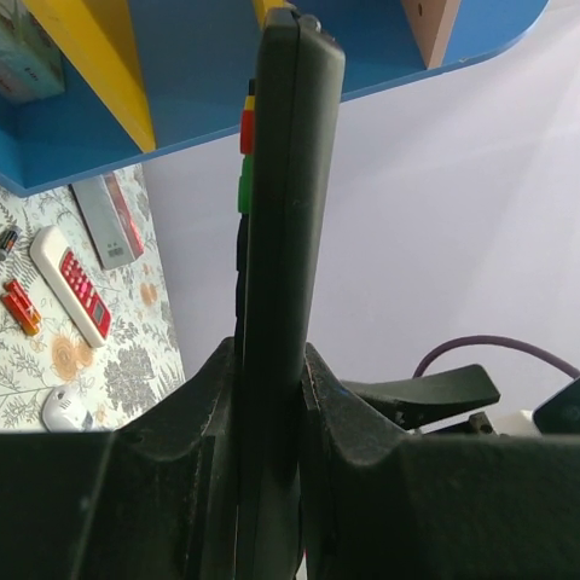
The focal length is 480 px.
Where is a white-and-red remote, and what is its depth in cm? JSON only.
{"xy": [54, 259], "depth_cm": 45.2}
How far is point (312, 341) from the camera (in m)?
0.843
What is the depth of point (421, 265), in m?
0.837
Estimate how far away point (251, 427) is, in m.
0.099
